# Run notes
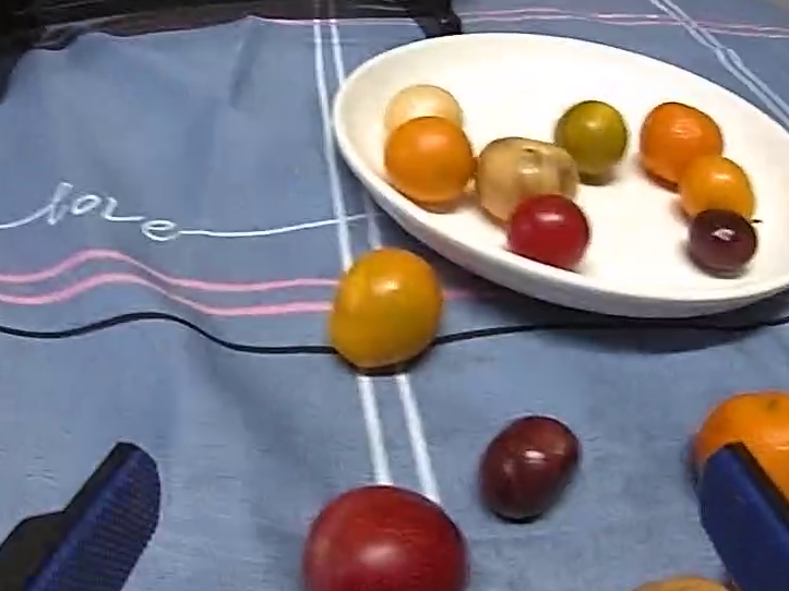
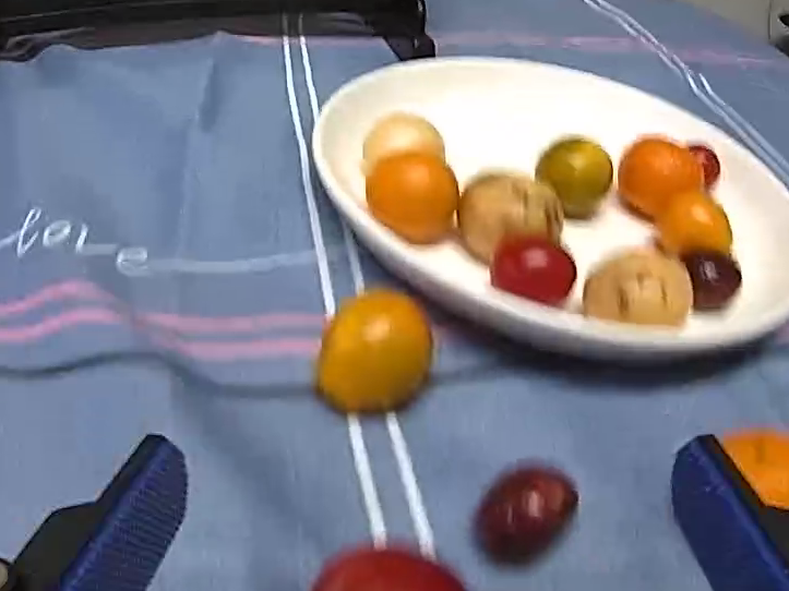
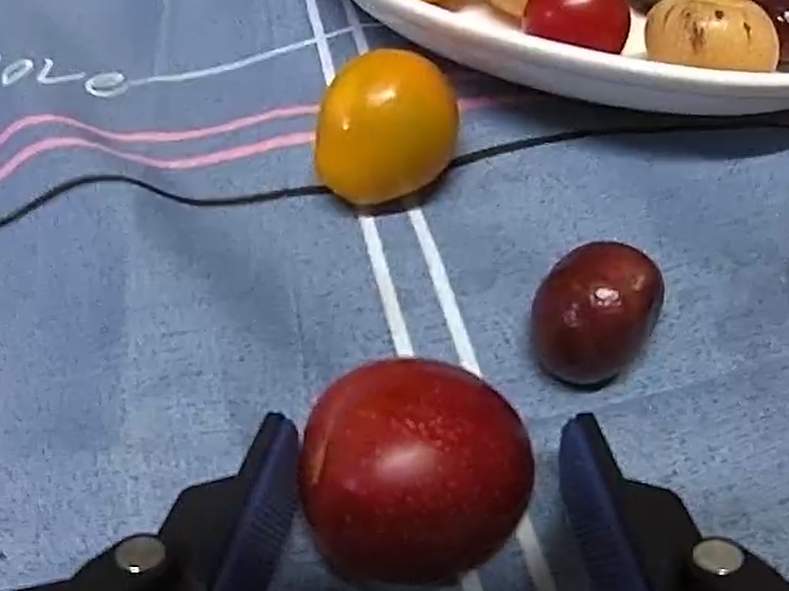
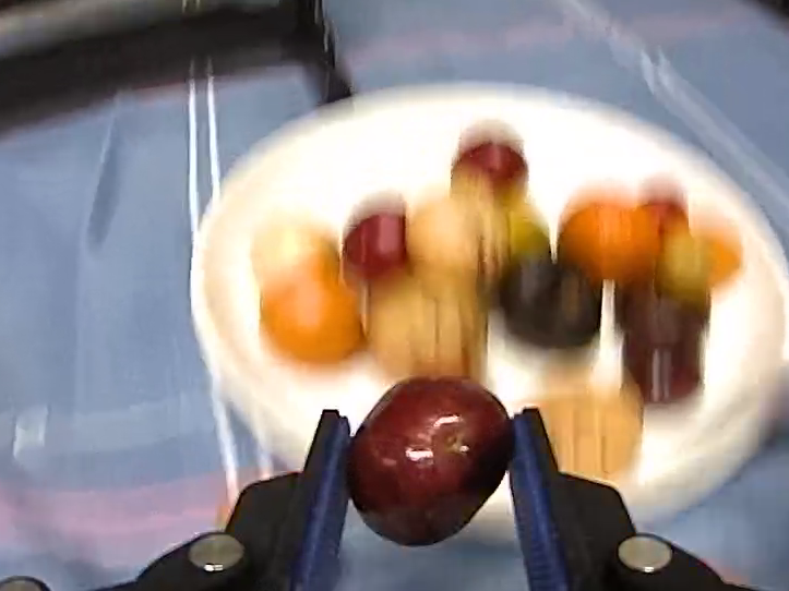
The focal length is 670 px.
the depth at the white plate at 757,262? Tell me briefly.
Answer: It's 284 millimeters away.
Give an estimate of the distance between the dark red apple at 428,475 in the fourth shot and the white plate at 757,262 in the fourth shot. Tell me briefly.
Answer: roughly 237 millimeters
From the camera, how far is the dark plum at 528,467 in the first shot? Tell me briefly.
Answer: The camera is 183 millimeters from the dark plum at 528,467 in the first shot.
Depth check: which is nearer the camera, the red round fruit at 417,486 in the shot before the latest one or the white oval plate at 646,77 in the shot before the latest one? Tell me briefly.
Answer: It's the red round fruit.
